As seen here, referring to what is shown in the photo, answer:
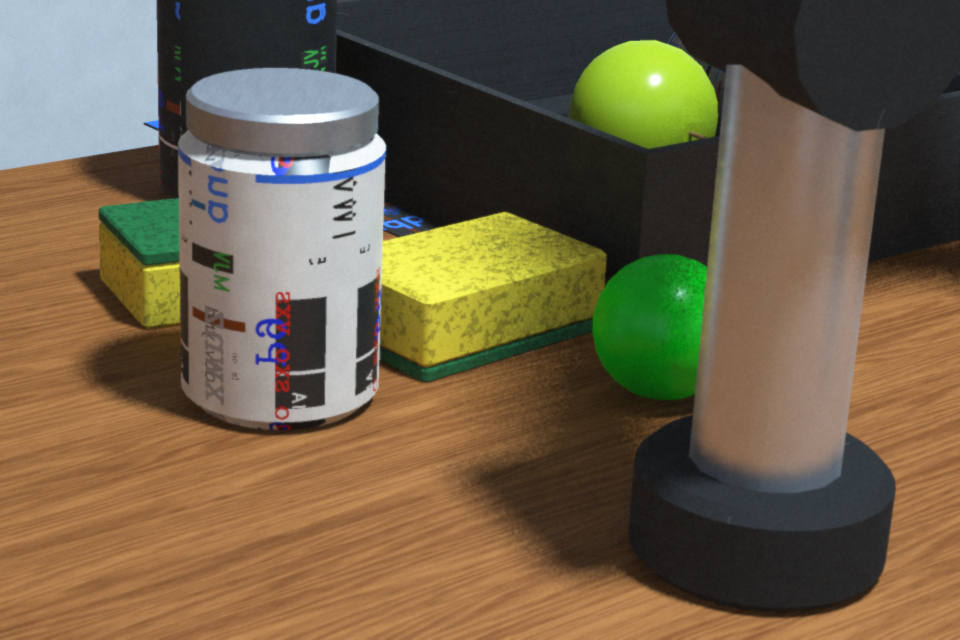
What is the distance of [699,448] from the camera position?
622mm

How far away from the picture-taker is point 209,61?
0.902 meters

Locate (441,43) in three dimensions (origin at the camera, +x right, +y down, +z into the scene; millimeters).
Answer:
(-22, -156, 1094)

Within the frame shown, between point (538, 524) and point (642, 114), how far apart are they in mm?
343

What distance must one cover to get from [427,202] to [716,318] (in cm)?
35.7

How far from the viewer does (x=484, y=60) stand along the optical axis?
1.117 metres

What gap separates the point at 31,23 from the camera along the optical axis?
2.412 m

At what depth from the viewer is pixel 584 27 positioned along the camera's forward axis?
115.5cm

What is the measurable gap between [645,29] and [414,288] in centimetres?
47.4

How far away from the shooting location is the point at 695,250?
84.2 centimetres

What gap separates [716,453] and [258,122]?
0.196 meters

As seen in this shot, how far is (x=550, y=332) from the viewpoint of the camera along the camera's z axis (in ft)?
2.637

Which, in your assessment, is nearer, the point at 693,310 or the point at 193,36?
the point at 693,310

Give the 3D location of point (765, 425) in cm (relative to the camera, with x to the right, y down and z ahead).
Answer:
(8.9, 3.3, 60.1)

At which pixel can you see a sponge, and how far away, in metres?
(483, 294), 0.769 metres

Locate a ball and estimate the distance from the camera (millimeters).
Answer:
[652, 326], 726 millimeters

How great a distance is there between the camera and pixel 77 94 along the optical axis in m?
2.484

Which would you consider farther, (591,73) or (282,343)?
(591,73)

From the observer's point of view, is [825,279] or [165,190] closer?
[825,279]
